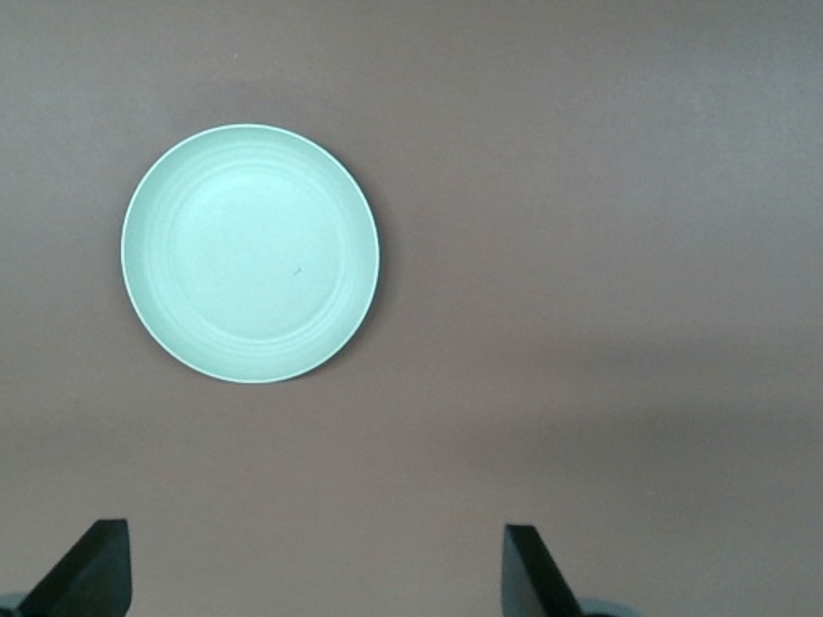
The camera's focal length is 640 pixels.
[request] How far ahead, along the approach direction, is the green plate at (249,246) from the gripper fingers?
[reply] 41.6 cm
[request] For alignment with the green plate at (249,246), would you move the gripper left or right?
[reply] Left
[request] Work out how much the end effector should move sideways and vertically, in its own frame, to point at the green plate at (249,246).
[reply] Left 8.8 cm; up 6.7 cm
